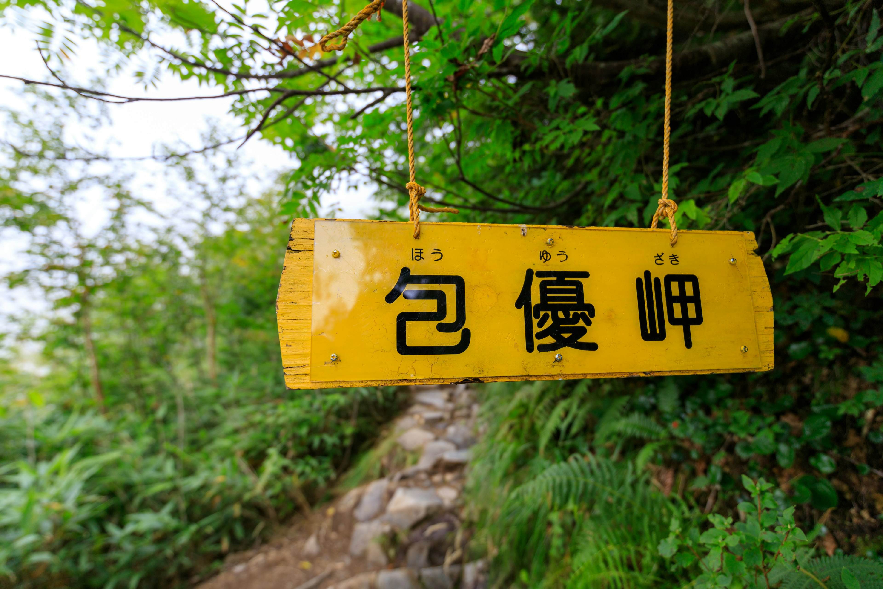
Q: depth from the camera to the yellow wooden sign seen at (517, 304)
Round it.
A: ~0.46 m
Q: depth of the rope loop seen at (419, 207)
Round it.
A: ~0.45 m
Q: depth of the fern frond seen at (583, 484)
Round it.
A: ~0.95 m
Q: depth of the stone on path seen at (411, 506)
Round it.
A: ~1.43 m
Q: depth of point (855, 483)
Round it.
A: ~0.72 m
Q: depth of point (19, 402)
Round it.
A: ~1.77 m
